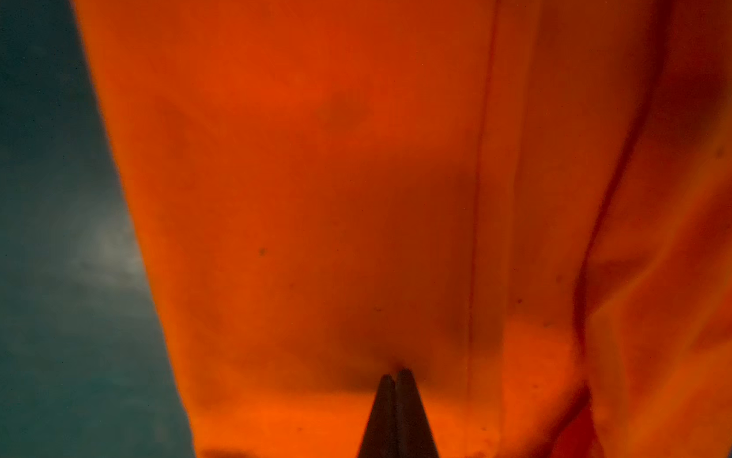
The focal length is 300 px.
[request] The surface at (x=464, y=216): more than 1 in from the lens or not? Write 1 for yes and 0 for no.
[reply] 1
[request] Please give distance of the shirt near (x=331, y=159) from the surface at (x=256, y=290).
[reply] 1.6 in
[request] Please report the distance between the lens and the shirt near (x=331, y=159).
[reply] 3.0 in
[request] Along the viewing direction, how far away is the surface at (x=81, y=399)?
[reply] 3.8 in
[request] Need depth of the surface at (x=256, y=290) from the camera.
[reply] 3.4 in
